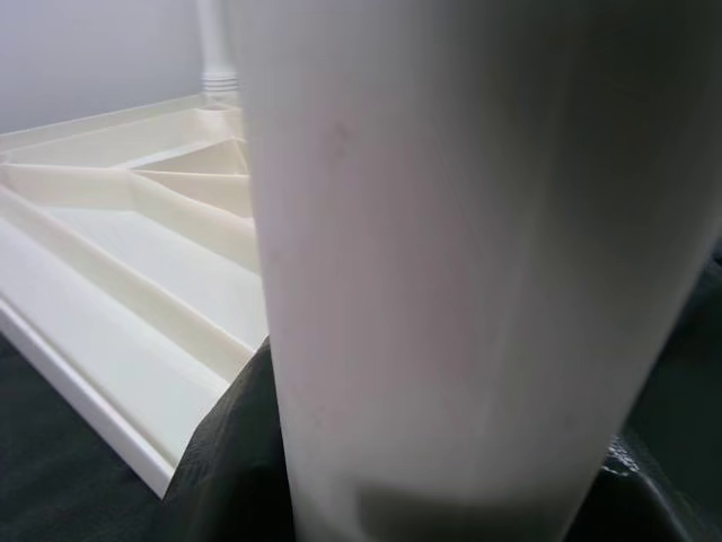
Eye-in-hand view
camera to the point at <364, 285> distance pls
roughly 5.4 centimeters
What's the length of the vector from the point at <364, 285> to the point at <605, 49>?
roughly 3.3 centimeters
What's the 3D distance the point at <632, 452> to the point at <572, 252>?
roughly 3.3 centimeters
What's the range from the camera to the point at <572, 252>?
roughly 4.9 centimeters
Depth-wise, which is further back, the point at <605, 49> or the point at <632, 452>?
the point at <632, 452>
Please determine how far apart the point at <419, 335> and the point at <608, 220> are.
roughly 2.4 centimeters
